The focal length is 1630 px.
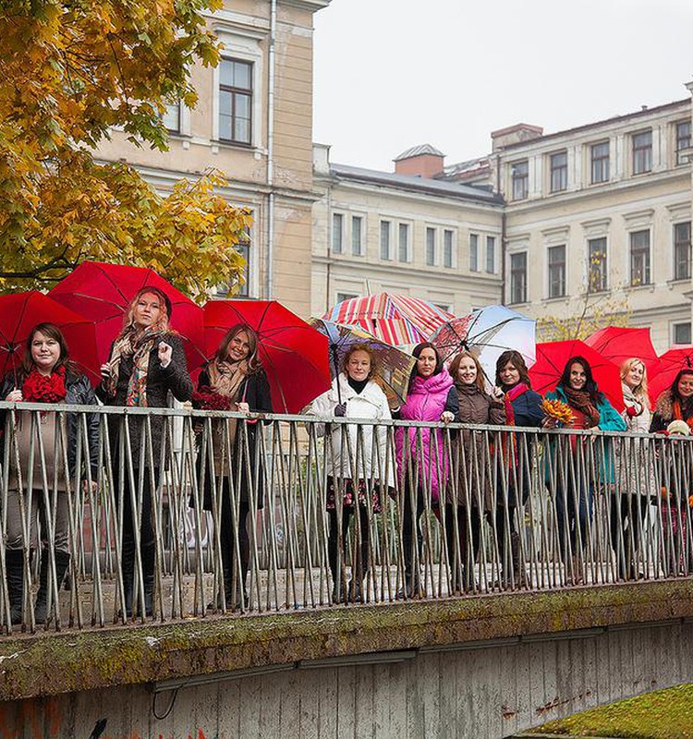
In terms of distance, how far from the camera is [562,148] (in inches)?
2475

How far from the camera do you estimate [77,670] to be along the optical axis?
7.61 meters

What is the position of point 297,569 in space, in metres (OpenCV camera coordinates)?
(-0.32, 1.33, 10.85)

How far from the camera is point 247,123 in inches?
1382

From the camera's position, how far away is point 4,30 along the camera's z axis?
36.9ft

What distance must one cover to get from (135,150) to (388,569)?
961 inches

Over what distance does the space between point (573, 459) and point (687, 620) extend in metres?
2.15

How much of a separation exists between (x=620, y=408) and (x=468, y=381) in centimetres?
255

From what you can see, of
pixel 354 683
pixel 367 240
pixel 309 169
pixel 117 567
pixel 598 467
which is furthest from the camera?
pixel 367 240

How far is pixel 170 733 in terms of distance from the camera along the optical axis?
859cm

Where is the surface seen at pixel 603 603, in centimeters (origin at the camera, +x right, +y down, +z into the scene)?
(179, 163, 1133)

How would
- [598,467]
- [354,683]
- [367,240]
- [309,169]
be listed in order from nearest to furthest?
[354,683] < [598,467] < [309,169] < [367,240]

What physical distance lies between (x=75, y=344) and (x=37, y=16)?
2419 millimetres

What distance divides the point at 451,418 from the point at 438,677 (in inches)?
65.4

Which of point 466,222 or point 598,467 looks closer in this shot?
point 598,467

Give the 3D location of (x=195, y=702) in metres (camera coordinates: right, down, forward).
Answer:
(-0.80, 1.77, 8.69)

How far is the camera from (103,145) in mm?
32344

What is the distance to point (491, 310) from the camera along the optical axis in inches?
535

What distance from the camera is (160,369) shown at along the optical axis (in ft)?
30.0

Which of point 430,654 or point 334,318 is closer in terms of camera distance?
point 430,654

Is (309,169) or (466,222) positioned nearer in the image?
(309,169)

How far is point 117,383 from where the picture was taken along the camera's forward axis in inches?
361

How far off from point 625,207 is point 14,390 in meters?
53.6
